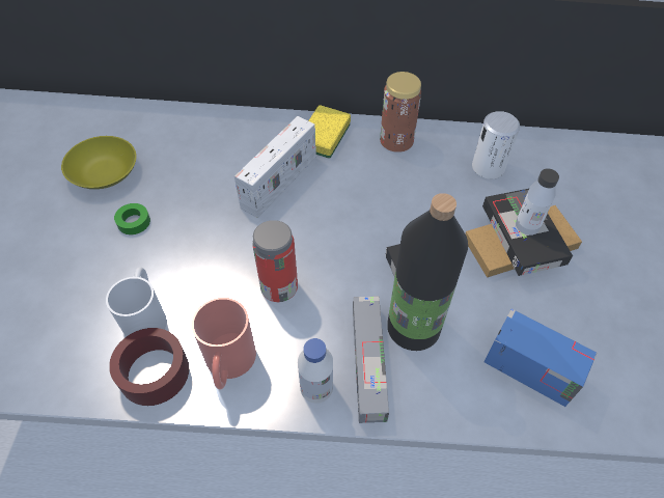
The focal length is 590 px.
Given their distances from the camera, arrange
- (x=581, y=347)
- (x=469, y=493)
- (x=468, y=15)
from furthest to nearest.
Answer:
(x=469, y=493) → (x=468, y=15) → (x=581, y=347)

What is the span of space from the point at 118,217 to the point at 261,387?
0.412m

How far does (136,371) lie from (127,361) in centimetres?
2.4

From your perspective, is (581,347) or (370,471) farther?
(370,471)

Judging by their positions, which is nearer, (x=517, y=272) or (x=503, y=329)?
(x=503, y=329)

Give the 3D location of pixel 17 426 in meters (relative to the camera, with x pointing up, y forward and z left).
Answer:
(-0.484, 1.645, 0.854)

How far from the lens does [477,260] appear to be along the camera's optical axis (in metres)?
1.019

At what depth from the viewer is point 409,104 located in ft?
3.517

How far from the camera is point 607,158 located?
1172 millimetres

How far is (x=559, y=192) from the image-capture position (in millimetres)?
1117

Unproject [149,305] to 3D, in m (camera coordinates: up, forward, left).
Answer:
(-0.083, 0.876, 0.266)

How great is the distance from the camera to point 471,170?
1.150m

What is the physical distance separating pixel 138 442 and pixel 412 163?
1076 mm

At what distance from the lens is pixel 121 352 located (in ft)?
2.856

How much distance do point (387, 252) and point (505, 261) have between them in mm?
204

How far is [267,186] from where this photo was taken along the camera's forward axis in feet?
3.446

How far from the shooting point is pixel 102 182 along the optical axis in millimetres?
1122
